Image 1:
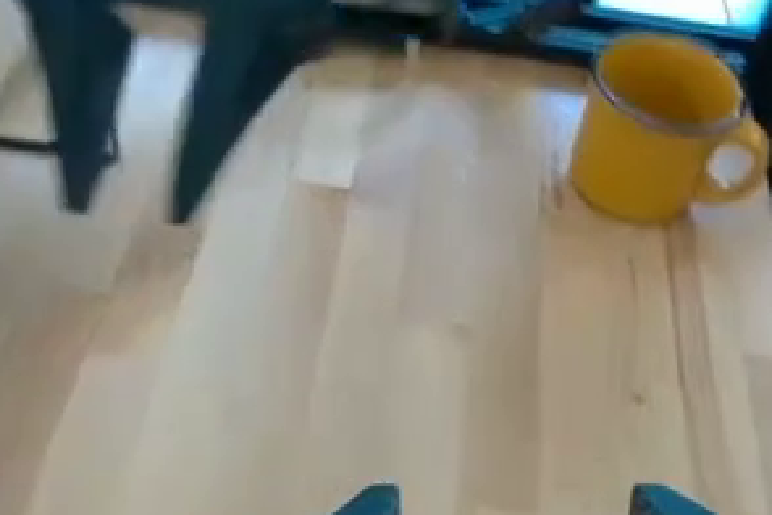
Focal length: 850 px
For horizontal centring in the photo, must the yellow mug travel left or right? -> left
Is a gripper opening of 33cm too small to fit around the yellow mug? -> no
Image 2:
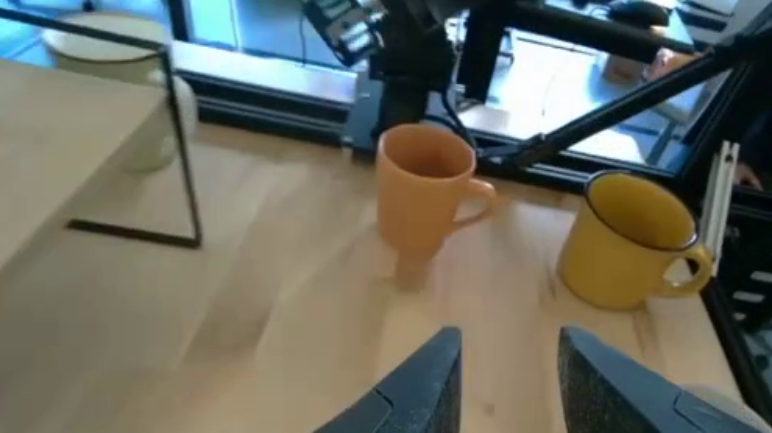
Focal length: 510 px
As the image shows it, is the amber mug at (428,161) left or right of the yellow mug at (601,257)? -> left
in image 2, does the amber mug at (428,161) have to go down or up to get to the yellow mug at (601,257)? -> down
